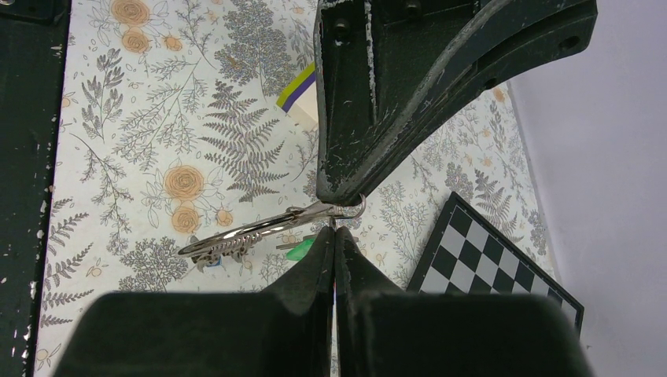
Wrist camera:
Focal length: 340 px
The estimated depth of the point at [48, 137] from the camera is 325mm.
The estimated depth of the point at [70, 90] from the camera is 344mm.
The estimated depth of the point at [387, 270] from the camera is 446mm.
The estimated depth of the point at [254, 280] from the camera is 372mm.
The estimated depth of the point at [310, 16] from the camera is 506mm.
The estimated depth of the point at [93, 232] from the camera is 321mm.
